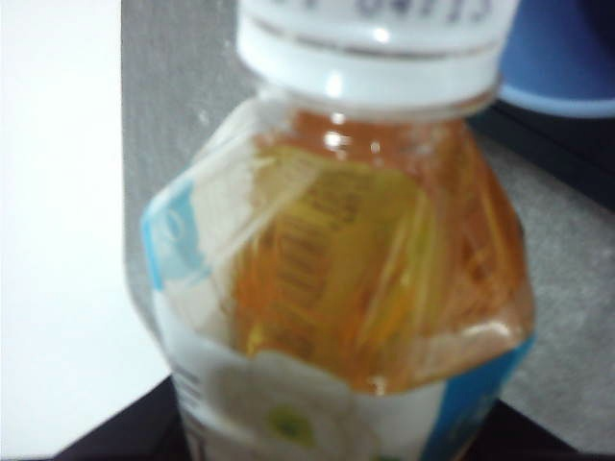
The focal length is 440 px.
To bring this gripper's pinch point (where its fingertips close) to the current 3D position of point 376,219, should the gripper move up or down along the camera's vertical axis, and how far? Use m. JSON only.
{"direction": "up", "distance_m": 0.035}

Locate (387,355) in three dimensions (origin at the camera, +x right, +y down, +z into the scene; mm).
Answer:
(18, 31, 108)

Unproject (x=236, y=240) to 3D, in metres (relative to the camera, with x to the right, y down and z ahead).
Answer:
(-0.031, 0.004, 0.171)

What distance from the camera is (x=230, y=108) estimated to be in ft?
1.273

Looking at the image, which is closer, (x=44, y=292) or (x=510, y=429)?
(x=510, y=429)

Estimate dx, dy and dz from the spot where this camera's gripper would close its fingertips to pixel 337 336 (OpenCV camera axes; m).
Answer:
(0.006, 0.001, 0.004)

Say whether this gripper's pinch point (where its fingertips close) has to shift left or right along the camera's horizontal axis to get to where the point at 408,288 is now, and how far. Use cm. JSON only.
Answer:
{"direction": "right", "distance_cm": 3.3}

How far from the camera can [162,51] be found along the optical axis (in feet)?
1.517

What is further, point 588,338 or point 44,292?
point 44,292

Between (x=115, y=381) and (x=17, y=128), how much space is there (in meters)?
0.540

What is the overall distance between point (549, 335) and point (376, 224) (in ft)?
0.353

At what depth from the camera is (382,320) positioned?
0.144 m

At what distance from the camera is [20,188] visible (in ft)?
1.744

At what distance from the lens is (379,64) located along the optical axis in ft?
0.761

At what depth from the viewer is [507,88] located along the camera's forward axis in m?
0.102

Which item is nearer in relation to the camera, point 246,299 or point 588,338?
point 246,299

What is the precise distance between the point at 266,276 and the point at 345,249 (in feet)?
0.116

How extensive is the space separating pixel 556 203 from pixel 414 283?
3.36 inches

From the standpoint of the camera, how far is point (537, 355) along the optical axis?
221 mm

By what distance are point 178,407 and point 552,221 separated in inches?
7.17

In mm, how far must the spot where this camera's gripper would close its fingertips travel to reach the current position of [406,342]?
28

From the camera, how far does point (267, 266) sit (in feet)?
0.506

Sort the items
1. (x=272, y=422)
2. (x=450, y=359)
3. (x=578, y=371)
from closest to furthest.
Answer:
(x=272, y=422) → (x=450, y=359) → (x=578, y=371)

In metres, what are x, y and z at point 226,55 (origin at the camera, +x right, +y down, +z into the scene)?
(-0.075, -0.150, 0.373)

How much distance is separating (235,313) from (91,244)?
0.607 metres

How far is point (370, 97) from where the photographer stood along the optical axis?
0.236m

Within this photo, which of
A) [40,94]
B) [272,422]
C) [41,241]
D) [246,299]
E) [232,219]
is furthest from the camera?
[41,241]
